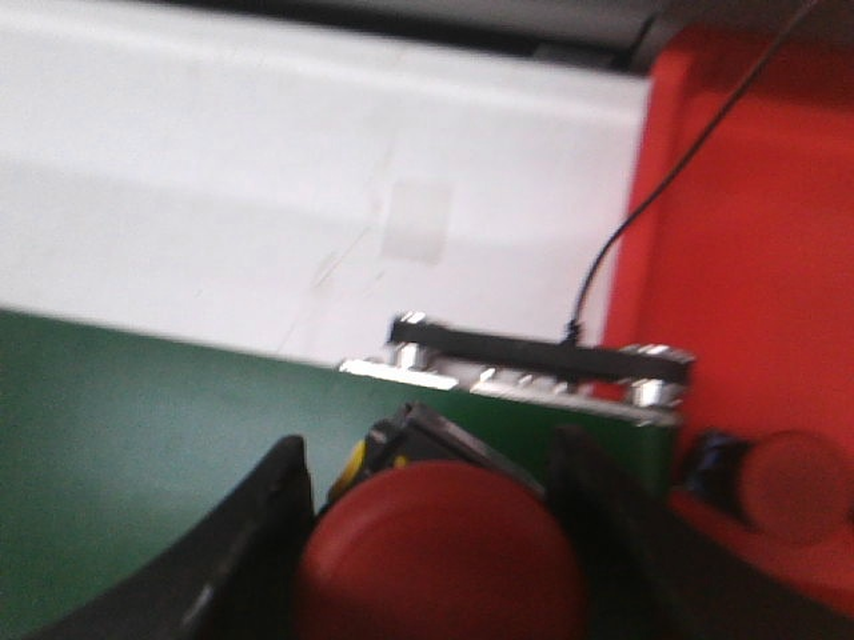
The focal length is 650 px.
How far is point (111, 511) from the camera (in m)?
0.239
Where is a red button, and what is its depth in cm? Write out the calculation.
Location: (441, 567)
Endpoints: (306, 550), (570, 550)
Apparent size = 570 - 306 = 264 px
True size ≈ 3.6 cm
Distance = focal length · true size / apparent size = 650 · 3.6 / 264 = 8.9 cm
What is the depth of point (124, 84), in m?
0.350
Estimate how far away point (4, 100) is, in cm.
35.2
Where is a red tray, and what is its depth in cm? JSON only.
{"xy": [747, 267], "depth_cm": 30.9}
